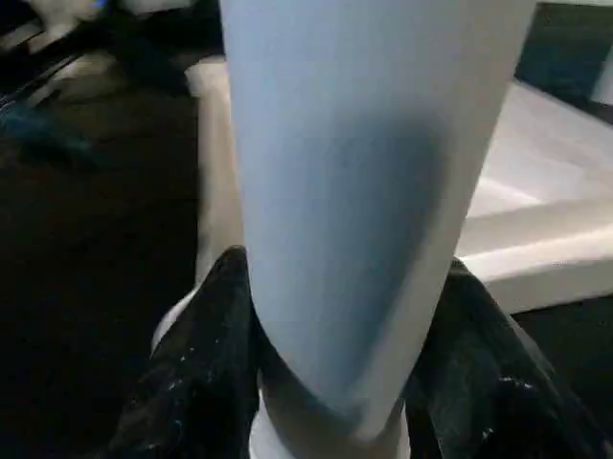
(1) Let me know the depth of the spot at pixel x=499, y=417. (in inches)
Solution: Its depth is about 2.4 in.
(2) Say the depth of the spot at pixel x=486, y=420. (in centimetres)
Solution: The camera is 6.4 cm from the spot at pixel x=486, y=420.
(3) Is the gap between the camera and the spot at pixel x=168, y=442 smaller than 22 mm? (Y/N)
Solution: N
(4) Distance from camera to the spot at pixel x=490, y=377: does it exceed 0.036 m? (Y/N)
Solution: Y
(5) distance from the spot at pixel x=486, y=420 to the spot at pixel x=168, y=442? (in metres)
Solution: That's roughly 0.052 m.
